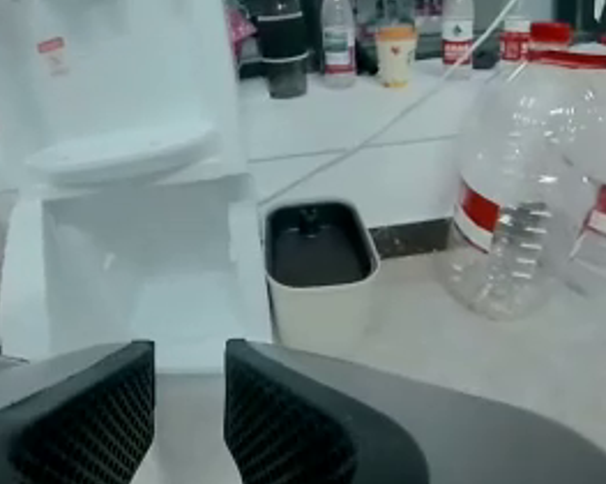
Report the point-to-point distance between point 273,273 and point 344,286. Use cm. Leave out the unit. Answer: 15.2
Report the point-to-point distance between point 26,392 and point 21,74. Use cm. Leave out the unit. Answer: 39.2
Report the point-to-point distance between point 134,61 and point 250,210. Use cm. Leave out the unit. Answer: 23.4
I need to know: is point 21,74 nearer the camera than point 250,210 is? Answer: Yep.
Which one is less deep in the scene, point 26,392 or point 335,263? Answer: point 26,392
Distance from camera: which is greater, point 134,61 or point 273,273? Answer: point 273,273
